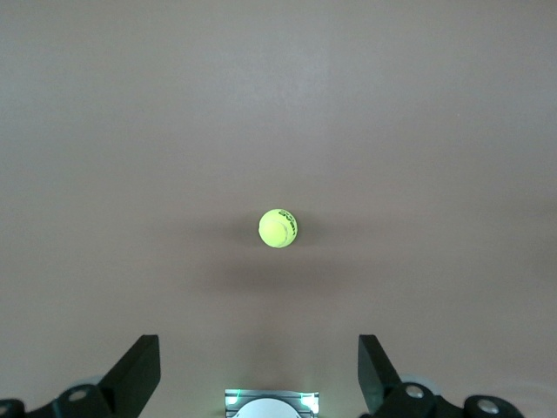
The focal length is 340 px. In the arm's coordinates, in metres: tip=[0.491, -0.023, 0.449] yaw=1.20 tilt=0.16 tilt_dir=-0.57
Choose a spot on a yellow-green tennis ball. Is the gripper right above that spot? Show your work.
Yellow-green tennis ball: at (277, 224)
Where the gripper would land: (283, 187)
Gap right in the image: about -0.009 m
Gap up in the image: about -0.053 m
Image right, in the arm's axes = (cos(yaw), sin(yaw)) = (cos(1.20), sin(1.20)) = (0.362, 0.932)
Image up, in the arm's axes = (-sin(yaw), cos(yaw)) = (-0.932, 0.362)
Move = gap right * image right + gap up * image up = -0.009 * (0.362, 0.932) + (-0.053) * (-0.932, 0.362) = (0.046, -0.028) m
New position = tip + move = (0.491, -0.023) + (0.046, -0.028) = (0.537, -0.051) m
Distance to move = sqrt(0.046^2 + (-0.028)^2) = 0.054 m
Lined up (within 0.02 m)? 0.054 >= 0.02, so no
